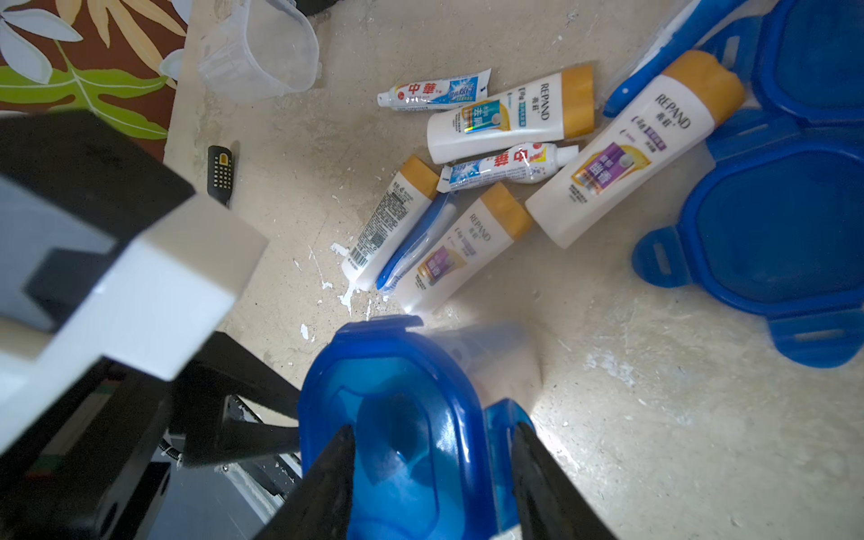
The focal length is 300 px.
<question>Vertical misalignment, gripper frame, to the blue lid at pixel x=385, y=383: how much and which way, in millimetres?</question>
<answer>8 millimetres up</answer>
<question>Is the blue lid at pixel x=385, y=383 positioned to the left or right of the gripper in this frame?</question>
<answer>left</answer>
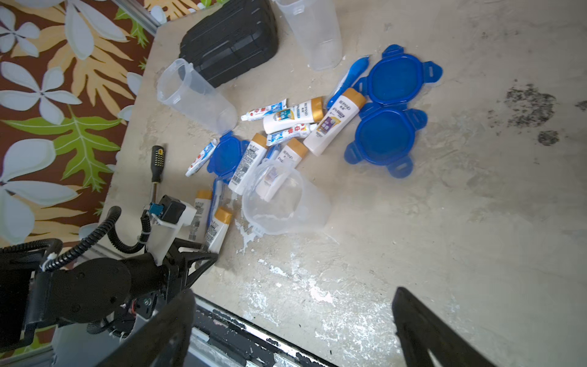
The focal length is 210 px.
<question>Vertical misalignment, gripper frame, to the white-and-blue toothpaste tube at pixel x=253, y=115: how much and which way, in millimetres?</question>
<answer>12 millimetres up</answer>
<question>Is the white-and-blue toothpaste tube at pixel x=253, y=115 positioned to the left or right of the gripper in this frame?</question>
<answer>left</answer>
